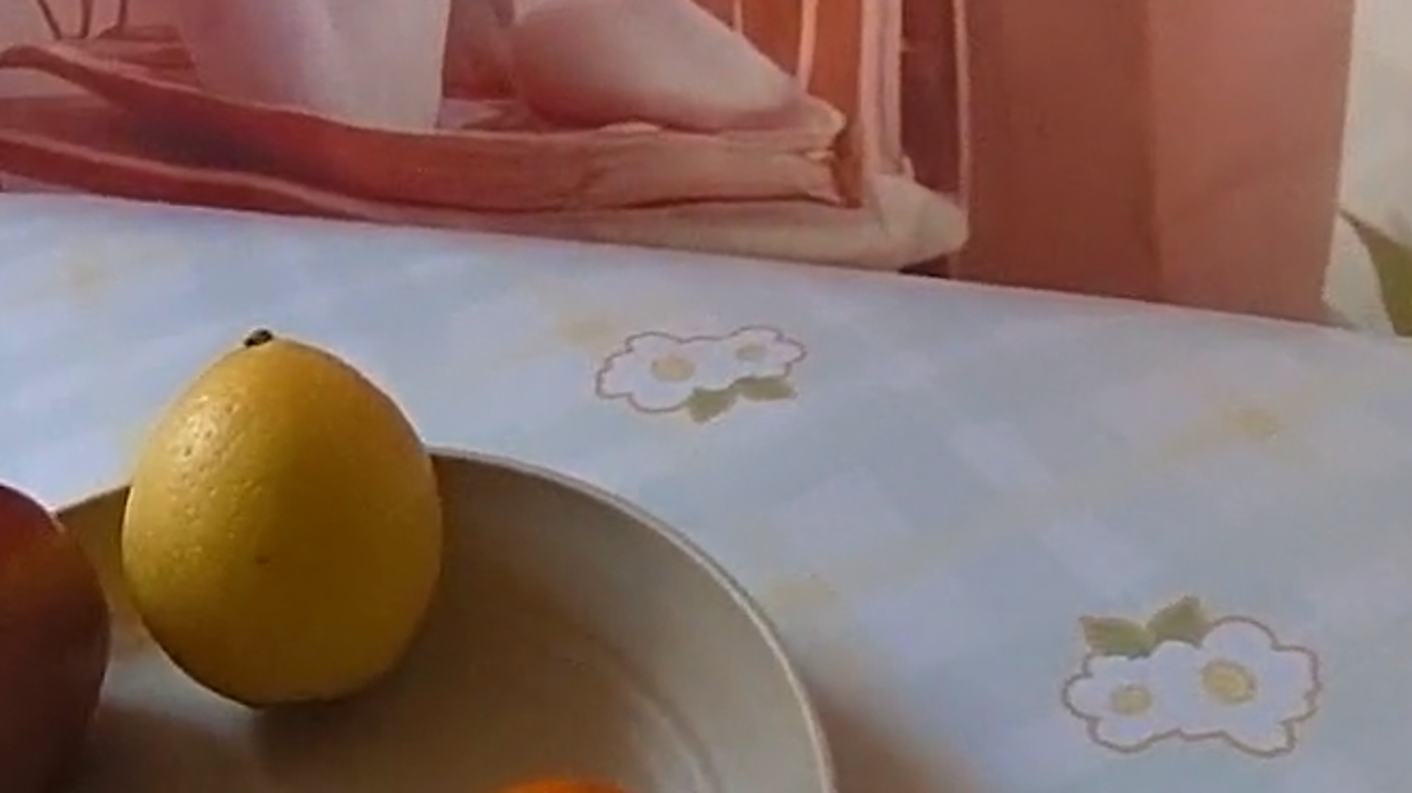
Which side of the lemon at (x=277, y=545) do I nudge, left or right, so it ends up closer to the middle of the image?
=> left
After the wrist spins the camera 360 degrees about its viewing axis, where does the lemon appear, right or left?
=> left
